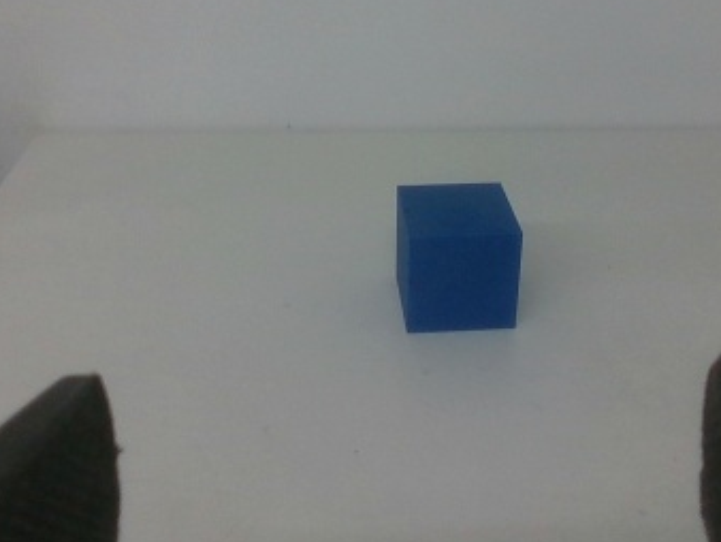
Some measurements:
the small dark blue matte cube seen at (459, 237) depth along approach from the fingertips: 27 cm.
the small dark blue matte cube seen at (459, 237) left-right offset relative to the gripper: Right 3 cm.
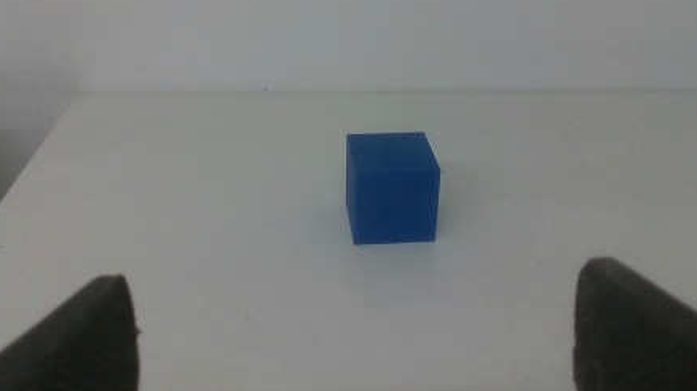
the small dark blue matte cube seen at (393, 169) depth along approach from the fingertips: 28 cm.
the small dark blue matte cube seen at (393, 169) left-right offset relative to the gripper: Right 3 cm.
